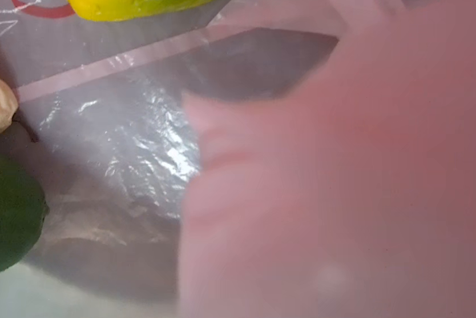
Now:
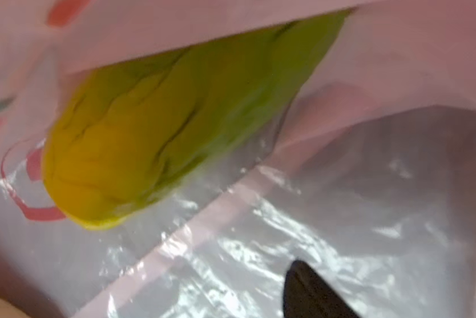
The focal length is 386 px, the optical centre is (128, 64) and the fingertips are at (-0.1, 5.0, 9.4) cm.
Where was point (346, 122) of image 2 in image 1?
[253, 25]
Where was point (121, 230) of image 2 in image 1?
[89, 39]
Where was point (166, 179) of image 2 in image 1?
out of view
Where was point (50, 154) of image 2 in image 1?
out of view
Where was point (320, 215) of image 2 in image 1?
[216, 71]
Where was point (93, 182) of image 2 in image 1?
out of view
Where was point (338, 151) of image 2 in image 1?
[241, 40]
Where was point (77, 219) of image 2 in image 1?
[82, 6]
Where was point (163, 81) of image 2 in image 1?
out of view
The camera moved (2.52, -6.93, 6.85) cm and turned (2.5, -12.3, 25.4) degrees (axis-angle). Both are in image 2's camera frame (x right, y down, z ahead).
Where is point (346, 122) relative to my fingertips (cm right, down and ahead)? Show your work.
Match in image 1: (253, 25)
Lens distortion: small
Corrected for the turn = (253, 25) rotated by (-2.5, 12.3, -25.4) degrees = (320, -35)
Shift in y = -35 − 122 = -157 px
Pixels from centre = -35 − 64 = -99 px
Depth = (focal length × move down − pixels from centre × move ahead) ÷ shift = (386 × (-6.93) − (-99) × 6.85) ÷ (-157) = (-2674.98 − (-678.15)) ÷ (-157) = -1996.83 ÷ (-157) = 12.7 cm
Right of the camera = (x − centre x) × depth ÷ focal length = (346 − 128) × 12.7 ÷ 386 = 7.2 cm
Down from the camera = (y − centre y) × depth ÷ focal length = (122 − 64) × 12.7 ÷ 386 = 1.9 cm
Offset = (right, down, depth) − fingertips = (7.2, 1.9, 12.7) − (-0.1, 5.0, 9.4) = (7.3, -3.1, 3.3) cm
Between the fingers? no
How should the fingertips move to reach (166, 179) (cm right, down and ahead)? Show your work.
Match in image 1: out of view, so can't triangulate
Estimated depth ≈ 11.5 cm
Right of the camera ≈ 1.1 cm
Down from the camera ≈ 3.2 cm
Offset = (right, down, depth) − fingertips = (1.1, 3.2, 11.5) − (-0.1, 5.0, 9.4) = (1.2, -1.8, 2.1) cm
Between the fingers? no
